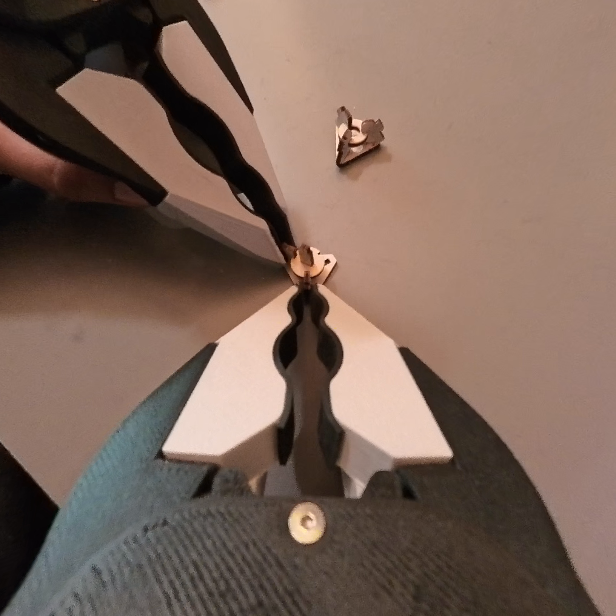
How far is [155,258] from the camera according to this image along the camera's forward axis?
17.8cm

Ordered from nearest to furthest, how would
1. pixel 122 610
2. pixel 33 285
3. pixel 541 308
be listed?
pixel 122 610, pixel 541 308, pixel 33 285

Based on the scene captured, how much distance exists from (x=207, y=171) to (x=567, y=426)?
7.62 inches

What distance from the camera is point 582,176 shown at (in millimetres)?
171

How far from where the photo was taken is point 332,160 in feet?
0.61

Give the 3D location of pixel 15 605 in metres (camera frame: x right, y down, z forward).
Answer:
(-0.043, 0.043, 0.043)

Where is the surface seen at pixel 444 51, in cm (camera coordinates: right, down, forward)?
(8.9, -16.9, 20.3)

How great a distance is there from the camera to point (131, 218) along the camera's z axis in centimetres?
18.6

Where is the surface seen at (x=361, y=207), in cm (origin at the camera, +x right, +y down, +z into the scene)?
(3.0, -5.8, 17.7)

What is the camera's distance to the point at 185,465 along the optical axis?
2.44 inches

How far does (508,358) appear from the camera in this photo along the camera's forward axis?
148 millimetres

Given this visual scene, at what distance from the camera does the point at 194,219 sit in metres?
0.12

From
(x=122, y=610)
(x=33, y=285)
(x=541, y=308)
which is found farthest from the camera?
(x=33, y=285)

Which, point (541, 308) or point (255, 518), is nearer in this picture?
point (255, 518)

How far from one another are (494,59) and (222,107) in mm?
185

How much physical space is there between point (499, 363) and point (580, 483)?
2.28 inches

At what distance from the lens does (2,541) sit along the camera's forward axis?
0.463ft

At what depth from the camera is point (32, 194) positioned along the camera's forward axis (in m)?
0.20

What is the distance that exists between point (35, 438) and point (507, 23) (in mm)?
376

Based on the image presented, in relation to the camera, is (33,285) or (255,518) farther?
(33,285)

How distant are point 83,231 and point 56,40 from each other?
0.372ft

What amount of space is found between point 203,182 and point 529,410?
6.92 inches

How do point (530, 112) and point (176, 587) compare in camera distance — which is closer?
point (176, 587)
